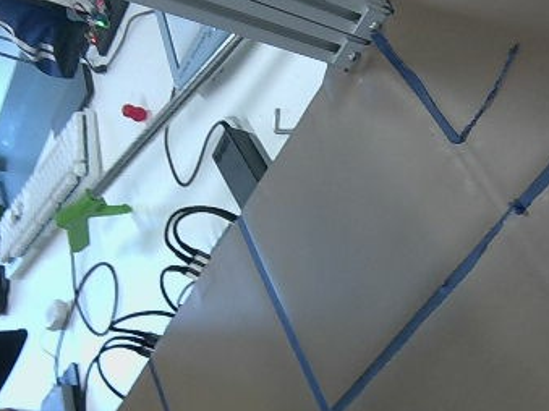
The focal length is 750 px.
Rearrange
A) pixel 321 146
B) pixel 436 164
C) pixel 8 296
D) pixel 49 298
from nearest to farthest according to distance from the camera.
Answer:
1. pixel 436 164
2. pixel 321 146
3. pixel 49 298
4. pixel 8 296

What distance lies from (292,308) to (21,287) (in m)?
0.982

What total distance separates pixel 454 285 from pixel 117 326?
2.070 feet

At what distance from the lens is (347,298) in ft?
2.042

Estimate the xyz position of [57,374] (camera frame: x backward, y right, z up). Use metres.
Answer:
(-1.321, -0.369, -0.290)

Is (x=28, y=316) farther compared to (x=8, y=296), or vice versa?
(x=8, y=296)

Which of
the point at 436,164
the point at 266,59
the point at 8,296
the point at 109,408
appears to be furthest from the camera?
the point at 8,296

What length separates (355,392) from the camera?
23.65 inches

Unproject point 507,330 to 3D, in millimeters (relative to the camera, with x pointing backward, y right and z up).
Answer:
(-486, 155, -83)

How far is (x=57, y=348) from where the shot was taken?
133.8cm

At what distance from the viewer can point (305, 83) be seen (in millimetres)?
824

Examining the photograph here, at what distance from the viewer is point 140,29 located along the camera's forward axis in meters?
1.172

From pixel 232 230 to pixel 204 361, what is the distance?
0.473ft

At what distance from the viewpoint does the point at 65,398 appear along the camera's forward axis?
1228 mm

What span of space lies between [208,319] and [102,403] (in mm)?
405

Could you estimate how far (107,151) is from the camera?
1.229m

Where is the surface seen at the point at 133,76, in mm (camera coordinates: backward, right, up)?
(-1173, -209, 193)

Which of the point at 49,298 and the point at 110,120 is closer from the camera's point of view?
the point at 110,120

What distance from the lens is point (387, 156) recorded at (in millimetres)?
600

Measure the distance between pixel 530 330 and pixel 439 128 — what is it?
168 mm

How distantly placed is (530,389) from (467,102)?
0.207m

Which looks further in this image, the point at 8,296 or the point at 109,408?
the point at 8,296

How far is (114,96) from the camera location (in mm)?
1225
